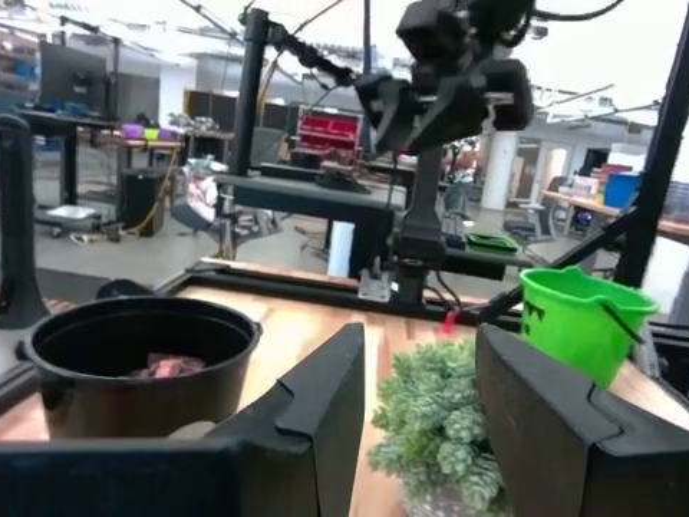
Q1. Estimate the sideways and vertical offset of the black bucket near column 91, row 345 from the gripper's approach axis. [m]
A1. Move the gripper 0.234 m to the left and 0.125 m down.

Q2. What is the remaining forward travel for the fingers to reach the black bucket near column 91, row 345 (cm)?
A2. 21.5 cm from the fingertips.

